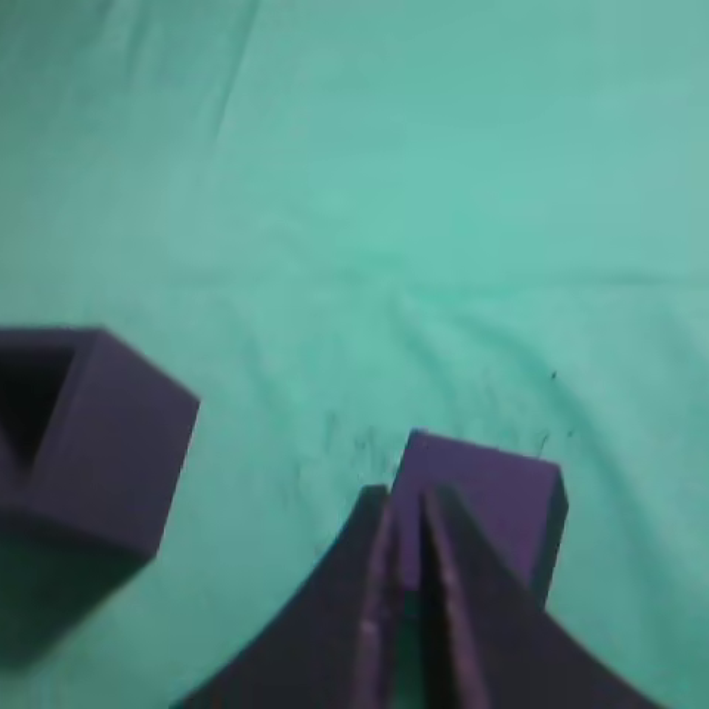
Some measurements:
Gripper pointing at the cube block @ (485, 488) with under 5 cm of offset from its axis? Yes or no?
no
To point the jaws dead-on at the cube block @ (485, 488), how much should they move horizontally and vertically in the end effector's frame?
right by 1.2 in and down by 3.1 in
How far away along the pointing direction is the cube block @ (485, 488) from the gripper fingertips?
4.0 in
